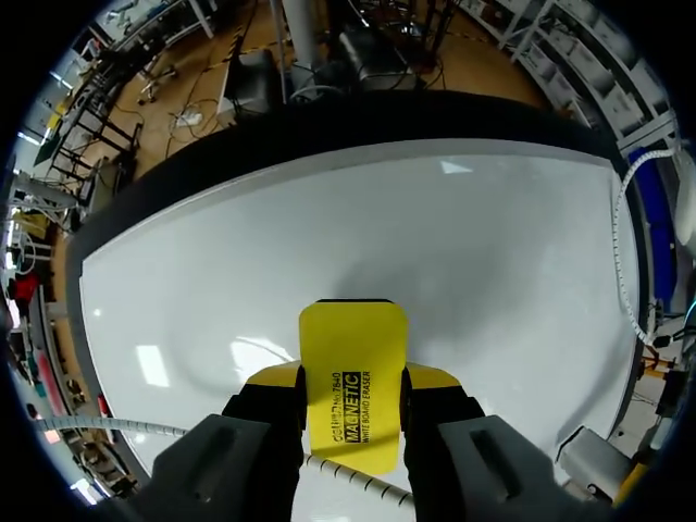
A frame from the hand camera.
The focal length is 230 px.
1. Estimate, in the real 3D scene, the distance from the eraser at pixel (350, 371) to the board at pixel (458, 239).
A: 6.5 cm B: 11.6 cm C: 3.6 cm
B
2. Taking point (351, 462) as the reference, how far behind it is point (314, 163) in depth?
A: 3.7 cm B: 1.9 cm C: 6.9 cm D: 13.1 cm
C
3. Farther one, the eraser at pixel (350, 371) or the board at pixel (458, 239)?
A: the board B: the eraser
A
